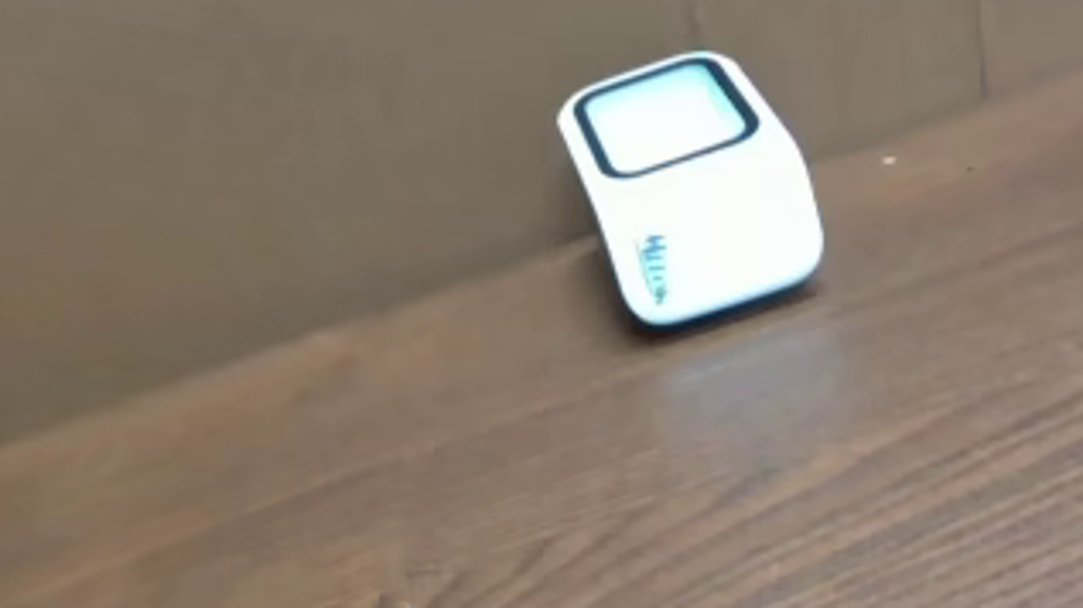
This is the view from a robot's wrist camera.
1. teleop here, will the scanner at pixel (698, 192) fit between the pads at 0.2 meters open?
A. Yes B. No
A
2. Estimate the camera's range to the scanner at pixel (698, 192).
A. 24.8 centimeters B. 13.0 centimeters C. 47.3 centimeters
C
